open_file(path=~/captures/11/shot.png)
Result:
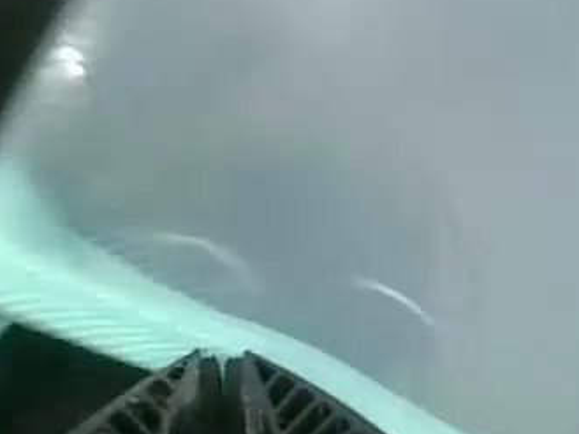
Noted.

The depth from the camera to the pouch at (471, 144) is 0.136m.
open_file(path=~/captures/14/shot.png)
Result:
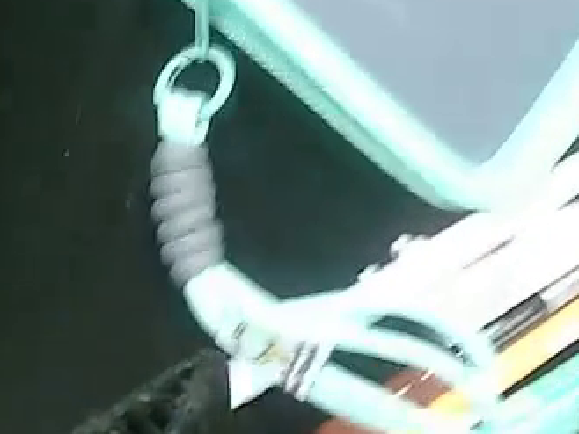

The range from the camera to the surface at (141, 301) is 0.217m.
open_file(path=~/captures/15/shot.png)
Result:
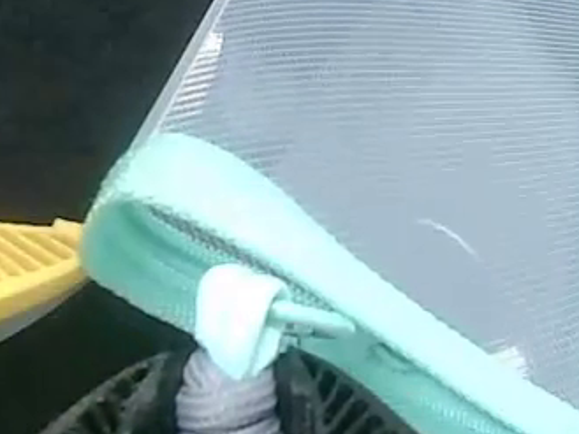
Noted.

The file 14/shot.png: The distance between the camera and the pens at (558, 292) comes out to 0.237m.
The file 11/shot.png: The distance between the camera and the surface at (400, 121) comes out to 0.135m.
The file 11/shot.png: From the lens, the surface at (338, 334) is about 0.138m away.
